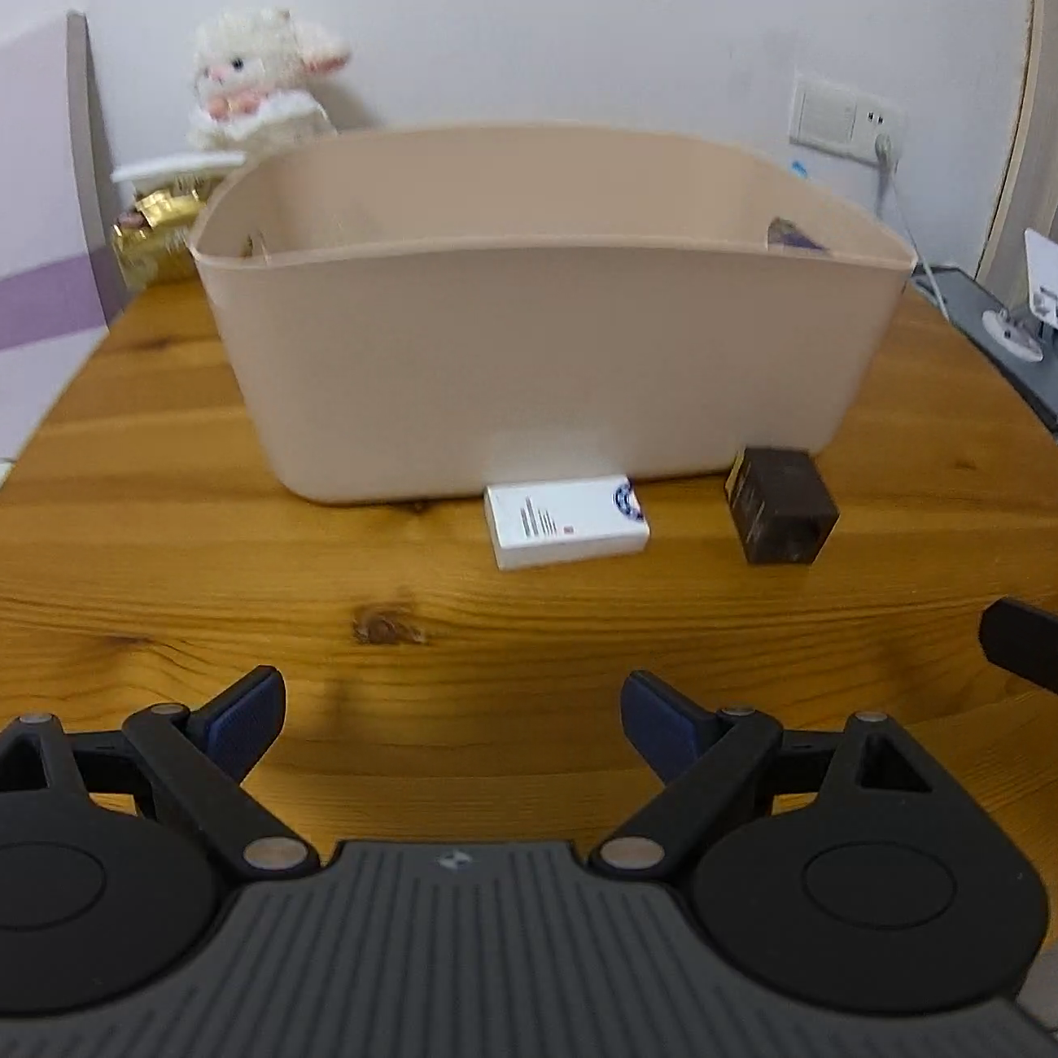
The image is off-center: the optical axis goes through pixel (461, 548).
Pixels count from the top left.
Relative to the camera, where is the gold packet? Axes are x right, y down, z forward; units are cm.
-24.2, -25.0, 41.1

